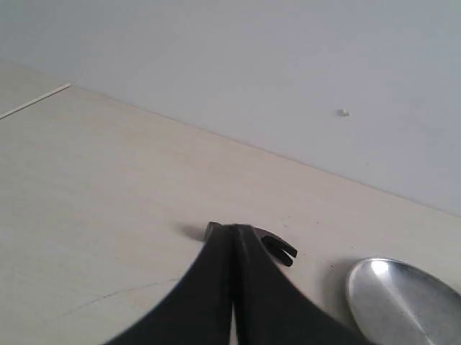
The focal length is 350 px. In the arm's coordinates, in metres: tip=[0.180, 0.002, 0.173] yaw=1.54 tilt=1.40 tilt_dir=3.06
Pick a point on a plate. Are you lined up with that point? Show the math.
Plate: at (404, 301)
Going straight down, the gripper lands: below the picture
Offset right in the picture ≈ 0.281 m
Offset up in the picture ≈ 0.191 m
Picture right, in the arm's axes = (cos(yaw), sin(yaw)) = (cos(1.54), sin(1.54)) = (0.031, 1.000)
Picture up, in the arm's axes = (-sin(yaw), cos(yaw)) = (-1.000, 0.031)
Move = offset right × picture right + offset up × picture up = 0.281 × (0.031, 1.000) + 0.191 × (-1.000, 0.031) = (-0.182, 0.287) m
New position = tip + move = (0.180, 0.002) + (-0.182, 0.287) = (-0.002, 0.289) m
Distance to move = √((-0.182)² + 0.287²) = 0.340 m
Lined up (within 0.02 m)? 0.340 ≥ 0.02, so no
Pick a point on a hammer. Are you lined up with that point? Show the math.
Hammer: at (280, 249)
Going straight down, the gripper lands: below the picture
Offset right in the picture ≈ 0.130 m
Offset up in the picture ≈ 0.230 m
Picture right, in the arm's axes = (cos(yaw), sin(yaw)) = (cos(1.54), sin(1.54)) = (0.031, 1.000)
Picture up, in the arm's axes = (-sin(yaw), cos(yaw)) = (-1.000, 0.031)
Move = offset right × picture right + offset up × picture up = 0.130 × (0.031, 1.000) + 0.230 × (-1.000, 0.031) = (-0.226, 0.137) m
New position = tip + move = (0.180, 0.002) + (-0.226, 0.137) = (-0.046, 0.139) m
Distance to move = √((-0.226)² + 0.137²) = 0.264 m
Lined up (within 0.02 m)? 0.264 ≥ 0.02, so no
